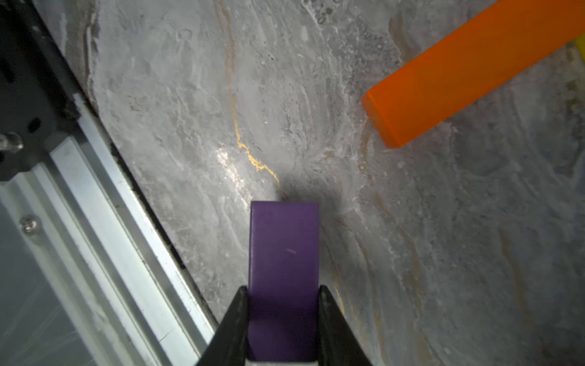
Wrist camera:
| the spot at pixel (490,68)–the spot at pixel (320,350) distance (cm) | 13.1 |
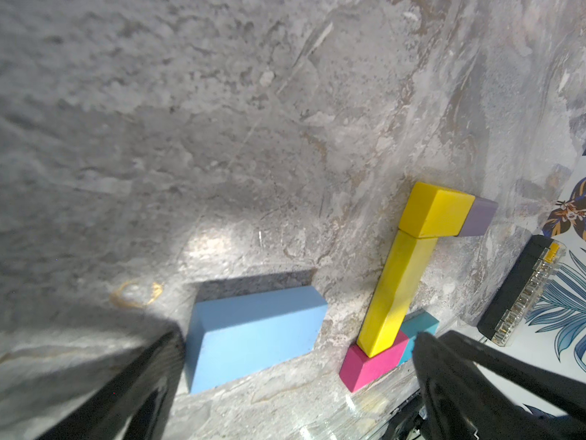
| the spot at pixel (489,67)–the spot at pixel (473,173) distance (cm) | 7.3 |
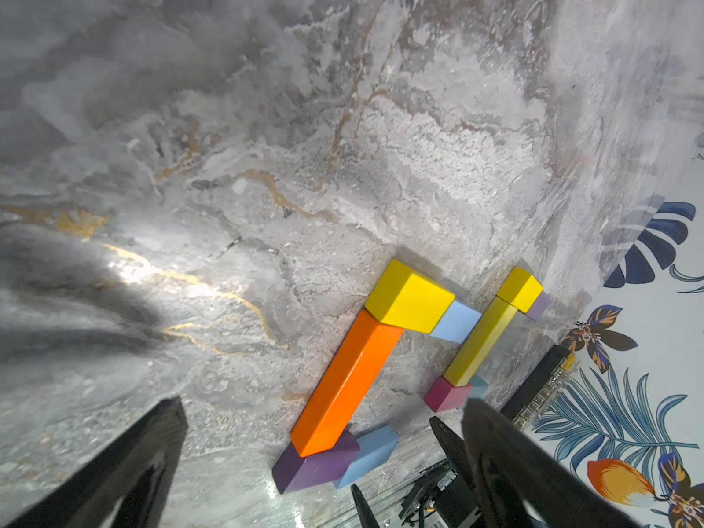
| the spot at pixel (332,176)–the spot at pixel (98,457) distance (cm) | 10.2 |
